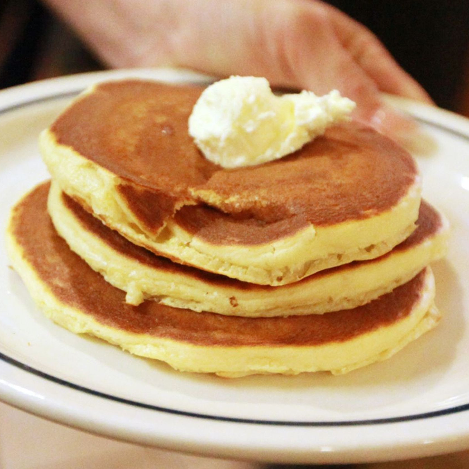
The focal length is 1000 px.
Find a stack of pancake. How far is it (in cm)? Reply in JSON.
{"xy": [225, 241], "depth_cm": 30.4}
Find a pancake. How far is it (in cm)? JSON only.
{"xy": [208, 331], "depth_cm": 30.8}
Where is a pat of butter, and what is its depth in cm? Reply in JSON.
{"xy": [260, 120], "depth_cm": 33.7}
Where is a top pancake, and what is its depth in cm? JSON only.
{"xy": [226, 204], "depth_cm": 31.5}
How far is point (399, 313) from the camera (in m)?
0.323
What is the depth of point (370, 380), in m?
0.311
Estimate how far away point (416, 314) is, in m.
0.326
